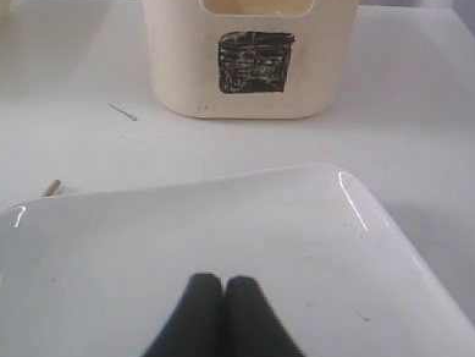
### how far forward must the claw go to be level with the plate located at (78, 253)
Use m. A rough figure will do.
0.22 m

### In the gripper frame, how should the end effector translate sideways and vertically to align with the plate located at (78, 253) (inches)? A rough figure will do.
left by 3 in, down by 4 in

